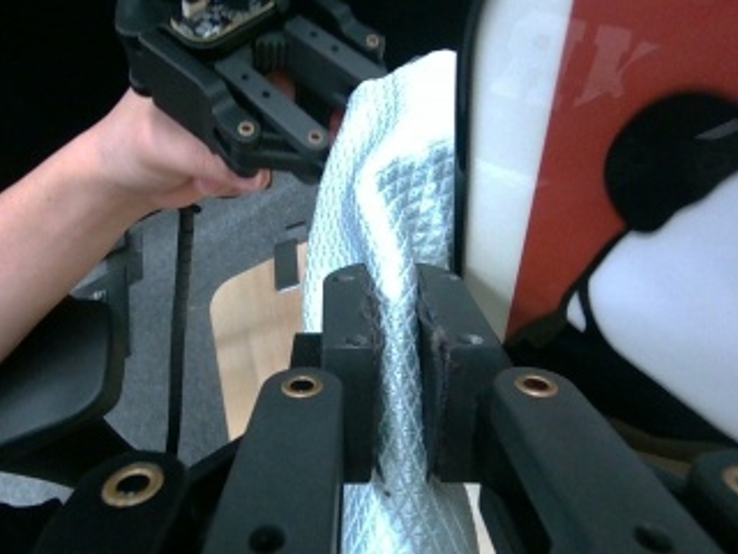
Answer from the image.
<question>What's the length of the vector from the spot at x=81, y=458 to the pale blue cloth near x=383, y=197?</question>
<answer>38.8cm</answer>
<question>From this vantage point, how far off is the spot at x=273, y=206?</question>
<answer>126.4cm</answer>
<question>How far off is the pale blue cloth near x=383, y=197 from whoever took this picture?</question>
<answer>9.5cm</answer>
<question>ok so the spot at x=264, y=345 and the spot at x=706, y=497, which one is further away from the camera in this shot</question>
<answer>the spot at x=264, y=345</answer>
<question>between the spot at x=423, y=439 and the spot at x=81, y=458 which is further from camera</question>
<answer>the spot at x=81, y=458</answer>
